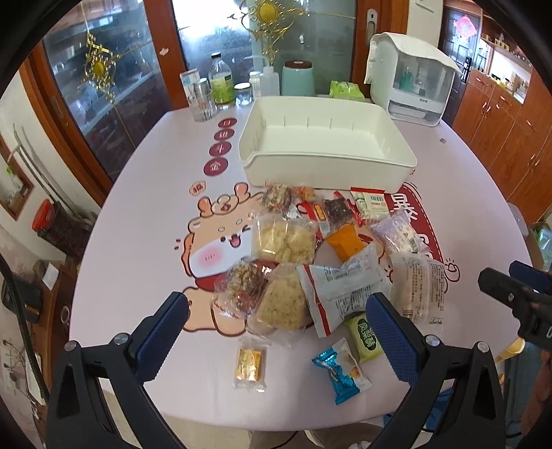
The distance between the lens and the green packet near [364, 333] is 22.9 cm.
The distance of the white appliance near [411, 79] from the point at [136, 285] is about 88.0 cm.
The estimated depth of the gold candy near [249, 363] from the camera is 22.2 cm.
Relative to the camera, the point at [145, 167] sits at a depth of 46.6 cm.
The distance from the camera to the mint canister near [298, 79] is 52.2 cm.
